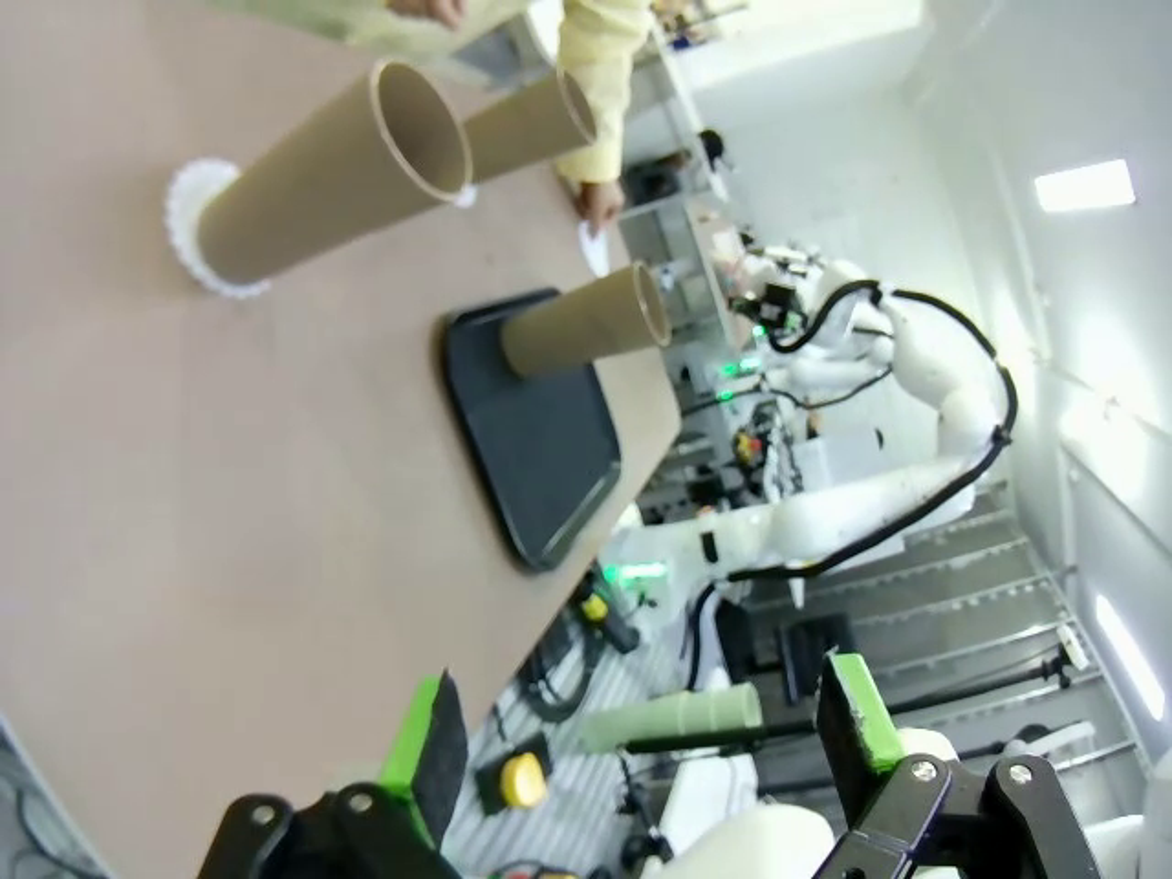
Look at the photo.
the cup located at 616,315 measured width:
7.1cm.
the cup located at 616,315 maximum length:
17.3cm.
